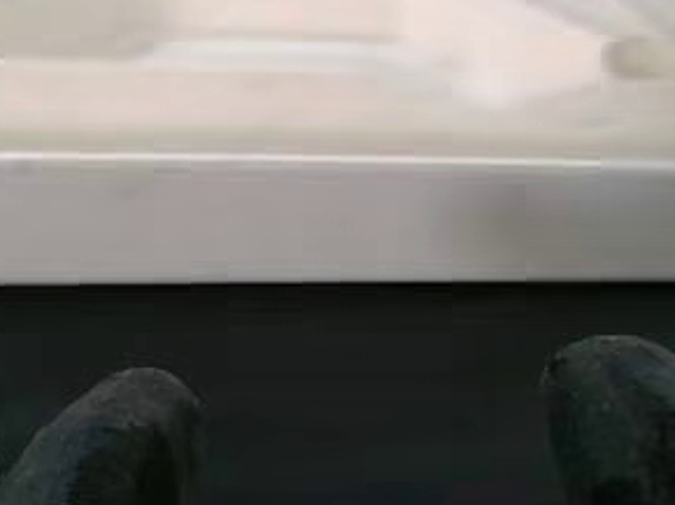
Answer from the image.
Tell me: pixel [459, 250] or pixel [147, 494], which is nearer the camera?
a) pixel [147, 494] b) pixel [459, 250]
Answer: a) pixel [147, 494]
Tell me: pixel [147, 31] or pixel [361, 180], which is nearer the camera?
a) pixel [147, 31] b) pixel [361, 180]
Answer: b) pixel [361, 180]
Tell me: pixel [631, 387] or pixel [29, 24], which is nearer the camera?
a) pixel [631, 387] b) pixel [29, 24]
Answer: a) pixel [631, 387]
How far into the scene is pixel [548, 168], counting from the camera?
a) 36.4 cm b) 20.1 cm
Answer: b) 20.1 cm
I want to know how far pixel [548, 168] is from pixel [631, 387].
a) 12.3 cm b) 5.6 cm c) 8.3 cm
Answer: a) 12.3 cm
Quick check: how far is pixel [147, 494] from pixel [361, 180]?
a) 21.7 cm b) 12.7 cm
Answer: b) 12.7 cm
